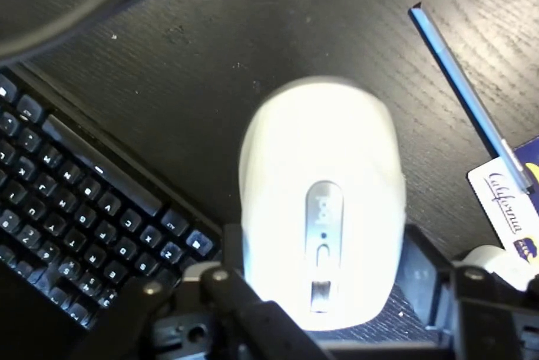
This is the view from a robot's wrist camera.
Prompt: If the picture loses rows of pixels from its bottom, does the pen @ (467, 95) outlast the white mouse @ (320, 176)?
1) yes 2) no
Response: 1

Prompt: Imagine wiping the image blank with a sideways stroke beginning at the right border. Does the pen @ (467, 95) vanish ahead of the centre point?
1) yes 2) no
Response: 1

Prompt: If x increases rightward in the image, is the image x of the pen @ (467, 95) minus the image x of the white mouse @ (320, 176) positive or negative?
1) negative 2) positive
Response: 2

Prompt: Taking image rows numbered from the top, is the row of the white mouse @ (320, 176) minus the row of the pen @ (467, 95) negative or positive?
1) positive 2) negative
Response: 1

